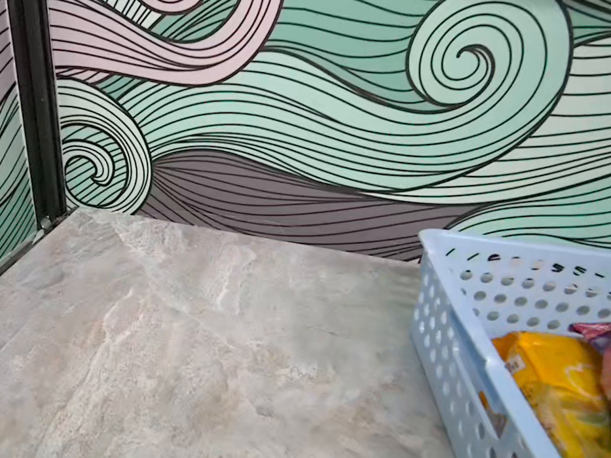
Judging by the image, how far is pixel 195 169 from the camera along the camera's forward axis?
0.510m

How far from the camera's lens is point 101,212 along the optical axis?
483mm

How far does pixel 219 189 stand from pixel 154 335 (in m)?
0.228

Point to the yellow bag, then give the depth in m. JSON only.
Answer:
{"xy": [562, 387], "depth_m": 0.279}

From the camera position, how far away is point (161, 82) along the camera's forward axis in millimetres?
472

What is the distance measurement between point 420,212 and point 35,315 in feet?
1.320

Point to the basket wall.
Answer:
(460, 360)

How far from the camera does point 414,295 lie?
0.444 meters

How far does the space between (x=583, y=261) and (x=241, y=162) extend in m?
0.313

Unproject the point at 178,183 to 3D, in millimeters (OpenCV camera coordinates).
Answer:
(-156, -52, 517)

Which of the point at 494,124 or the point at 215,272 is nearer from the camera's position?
the point at 215,272

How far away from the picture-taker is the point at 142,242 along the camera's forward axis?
1.447 feet

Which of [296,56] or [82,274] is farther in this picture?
[296,56]

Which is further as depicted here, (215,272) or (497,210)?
(497,210)

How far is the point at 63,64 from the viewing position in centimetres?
46.4

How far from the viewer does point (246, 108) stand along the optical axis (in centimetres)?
48.4

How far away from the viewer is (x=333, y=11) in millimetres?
450

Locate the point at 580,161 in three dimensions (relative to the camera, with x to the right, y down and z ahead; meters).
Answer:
(0.254, -0.060, 0.507)

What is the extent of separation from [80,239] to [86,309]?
0.116 m
